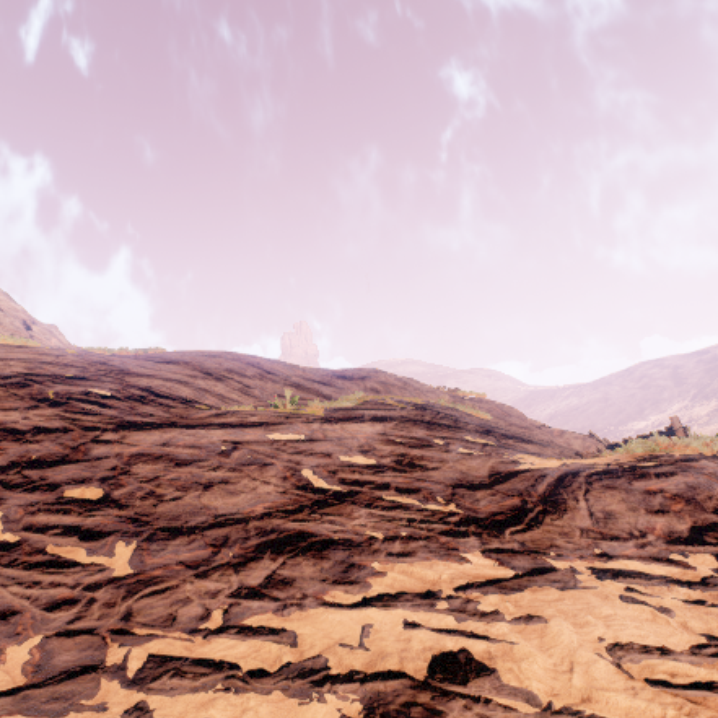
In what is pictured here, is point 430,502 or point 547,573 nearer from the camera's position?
point 547,573

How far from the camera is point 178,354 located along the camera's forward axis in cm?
1311

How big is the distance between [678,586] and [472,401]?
15395mm

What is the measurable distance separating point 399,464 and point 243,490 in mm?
1946

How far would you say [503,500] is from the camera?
17.3 feet

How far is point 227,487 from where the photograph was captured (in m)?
5.18

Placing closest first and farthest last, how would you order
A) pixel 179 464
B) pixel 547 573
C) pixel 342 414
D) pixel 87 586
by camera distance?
1. pixel 87 586
2. pixel 547 573
3. pixel 179 464
4. pixel 342 414

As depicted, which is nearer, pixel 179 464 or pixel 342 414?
pixel 179 464

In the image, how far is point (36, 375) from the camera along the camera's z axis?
8482 millimetres

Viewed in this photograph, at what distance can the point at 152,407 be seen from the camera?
26.2 feet

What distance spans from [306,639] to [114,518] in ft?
8.19

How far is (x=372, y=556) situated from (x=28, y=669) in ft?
7.59

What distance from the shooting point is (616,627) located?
2940 mm

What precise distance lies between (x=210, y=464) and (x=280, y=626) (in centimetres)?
306

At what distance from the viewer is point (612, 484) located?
5.33m

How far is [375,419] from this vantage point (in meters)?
8.36

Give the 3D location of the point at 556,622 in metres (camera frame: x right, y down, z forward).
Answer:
(1.05, 1.45, 2.94)

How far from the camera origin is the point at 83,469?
17.4 ft

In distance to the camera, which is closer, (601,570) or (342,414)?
(601,570)

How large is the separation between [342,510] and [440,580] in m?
1.46

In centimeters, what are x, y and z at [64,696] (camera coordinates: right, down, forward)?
(-137, 158, 222)

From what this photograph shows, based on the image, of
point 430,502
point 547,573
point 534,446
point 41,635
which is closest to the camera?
point 41,635

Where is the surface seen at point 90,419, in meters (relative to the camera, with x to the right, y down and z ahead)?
(-3.70, 0.85, 6.72)
